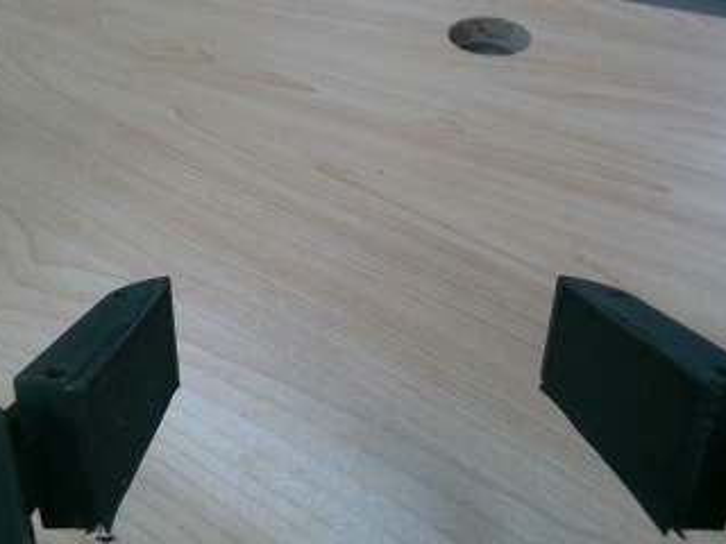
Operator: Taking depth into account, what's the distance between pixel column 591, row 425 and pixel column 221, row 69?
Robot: 26.7 cm
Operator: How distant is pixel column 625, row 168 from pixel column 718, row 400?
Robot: 18.6 cm
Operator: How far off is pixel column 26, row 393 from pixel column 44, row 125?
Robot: 24.2 cm
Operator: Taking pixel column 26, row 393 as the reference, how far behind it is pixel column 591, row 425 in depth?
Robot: 3.0 cm
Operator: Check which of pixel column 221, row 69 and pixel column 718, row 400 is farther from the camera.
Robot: pixel column 221, row 69
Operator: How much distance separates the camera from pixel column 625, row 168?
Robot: 22.8 cm
